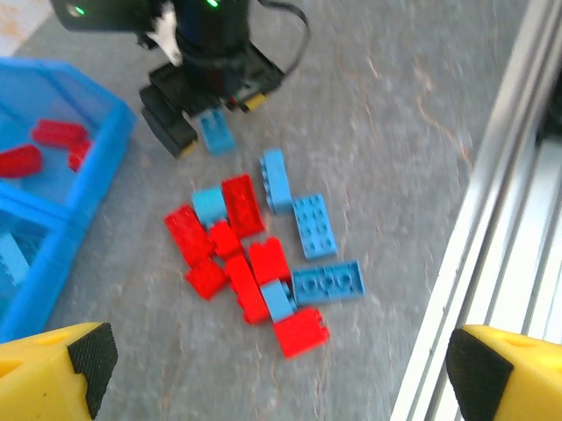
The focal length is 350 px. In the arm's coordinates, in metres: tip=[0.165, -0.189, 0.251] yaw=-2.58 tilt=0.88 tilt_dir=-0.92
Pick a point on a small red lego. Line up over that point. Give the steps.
Small red lego: at (301, 332)
Where the gripper would land: (314, 359)
Offset right in the picture ≈ -0.008 m
Offset up in the picture ≈ 0.021 m
Picture right, in the arm's axes = (cos(yaw), sin(yaw)) = (cos(-2.58), sin(-2.58)) = (-0.846, -0.533)
Picture up, in the arm's axes = (-sin(yaw), cos(yaw)) = (0.533, -0.846)
Move = offset right × picture right + offset up × picture up = -0.008 × (-0.846, -0.533) + 0.021 × (0.533, -0.846) = (0.018, -0.014) m
Goal = tip + move = (0.165, -0.189) + (0.018, -0.014) = (0.183, -0.203) m
Length of the move = √(0.018² + (-0.014)²) = 0.023 m
Already lined up (within 0.02 m)? 0.023 ≥ 0.02, so no
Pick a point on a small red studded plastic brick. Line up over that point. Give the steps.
Small red studded plastic brick: at (207, 278)
Where the gripper would land: (314, 359)
Offset right in the picture ≈ -0.099 m
Offset up in the picture ≈ 0.073 m
Picture right, in the arm's axes = (cos(yaw), sin(yaw)) = (cos(-2.58), sin(-2.58)) = (-0.846, -0.533)
Picture up, in the arm's axes = (-sin(yaw), cos(yaw)) = (0.533, -0.846)
Move = offset right × picture right + offset up × picture up = -0.099 × (-0.846, -0.533) + 0.073 × (0.533, -0.846) = (0.123, -0.009) m
Goal = tip + move = (0.165, -0.189) + (0.123, -0.009) = (0.288, -0.198) m
Length of the move = √(0.123² + (-0.009)²) = 0.123 m
Already lined up (within 0.02 m)? 0.123 ≥ 0.02, so no
